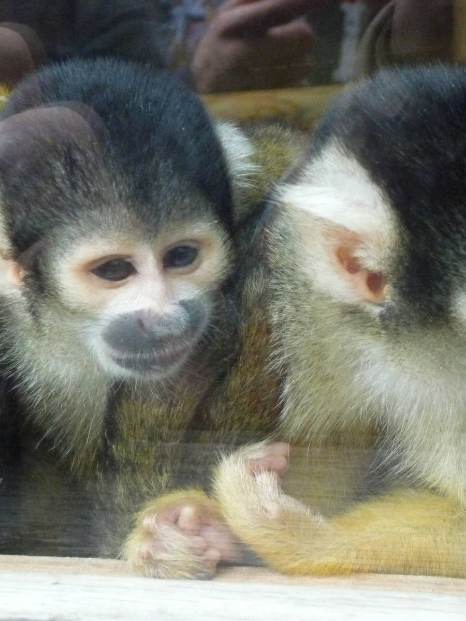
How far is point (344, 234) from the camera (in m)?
0.452
